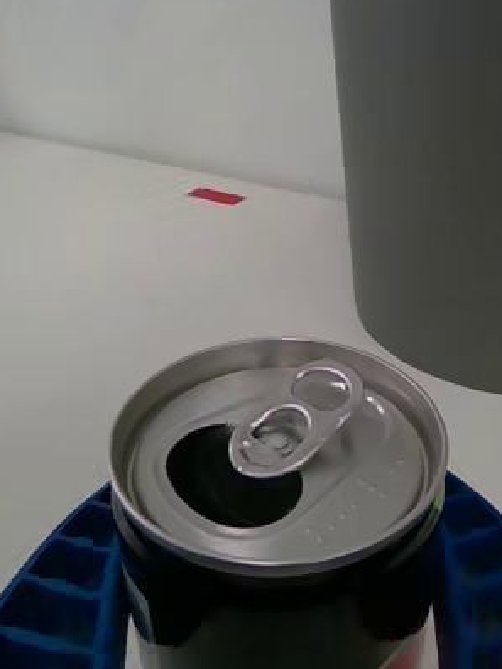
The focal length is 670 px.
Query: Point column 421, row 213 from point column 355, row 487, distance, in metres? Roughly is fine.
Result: 0.17 m
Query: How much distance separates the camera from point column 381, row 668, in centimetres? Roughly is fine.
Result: 10 cm
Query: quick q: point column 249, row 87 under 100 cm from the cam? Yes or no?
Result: yes
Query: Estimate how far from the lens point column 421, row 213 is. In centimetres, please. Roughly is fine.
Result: 25 cm
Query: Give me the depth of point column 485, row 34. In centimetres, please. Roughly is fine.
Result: 20 cm
